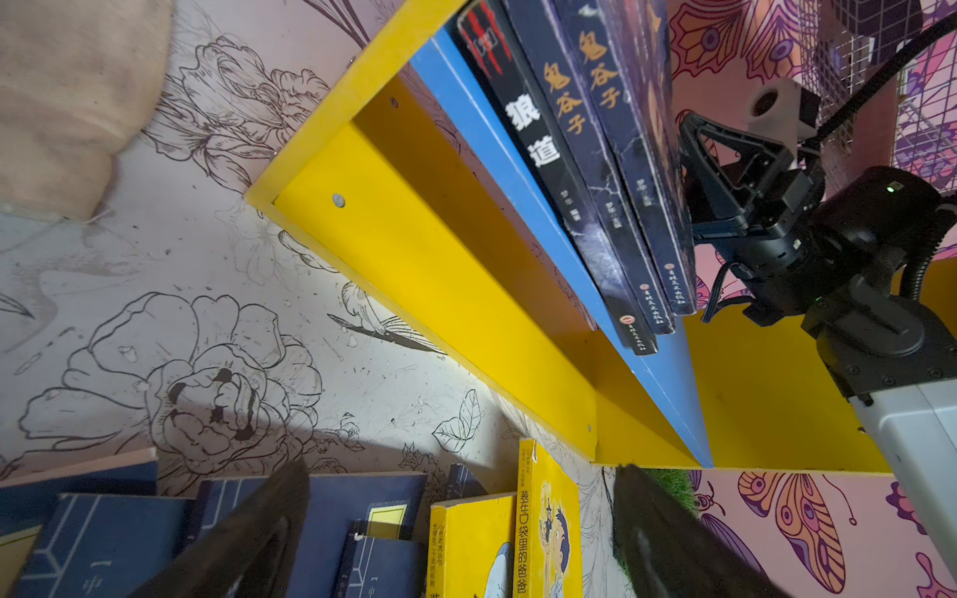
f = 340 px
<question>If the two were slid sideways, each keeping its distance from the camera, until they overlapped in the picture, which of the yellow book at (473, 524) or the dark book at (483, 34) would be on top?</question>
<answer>the dark book</answer>
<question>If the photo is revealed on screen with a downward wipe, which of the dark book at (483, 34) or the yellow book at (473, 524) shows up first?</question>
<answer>the dark book</answer>
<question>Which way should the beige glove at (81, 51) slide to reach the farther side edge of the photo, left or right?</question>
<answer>right</answer>
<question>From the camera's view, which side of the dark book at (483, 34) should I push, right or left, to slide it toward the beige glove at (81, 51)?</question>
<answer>right</answer>
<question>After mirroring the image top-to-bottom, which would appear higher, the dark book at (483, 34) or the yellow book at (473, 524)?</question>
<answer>the yellow book</answer>
